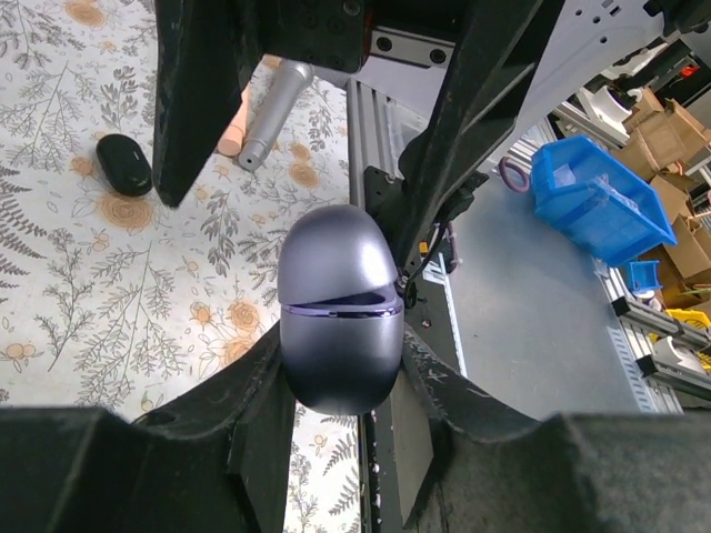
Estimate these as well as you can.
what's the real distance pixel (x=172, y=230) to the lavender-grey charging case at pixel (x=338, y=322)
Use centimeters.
38.2 cm

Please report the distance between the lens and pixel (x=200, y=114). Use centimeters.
14.7 cm

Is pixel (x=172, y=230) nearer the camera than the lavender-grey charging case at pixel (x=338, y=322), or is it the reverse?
The lavender-grey charging case at pixel (x=338, y=322)

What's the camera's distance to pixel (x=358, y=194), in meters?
0.614 m

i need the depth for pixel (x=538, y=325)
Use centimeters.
66.5 cm

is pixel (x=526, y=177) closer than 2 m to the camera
Yep

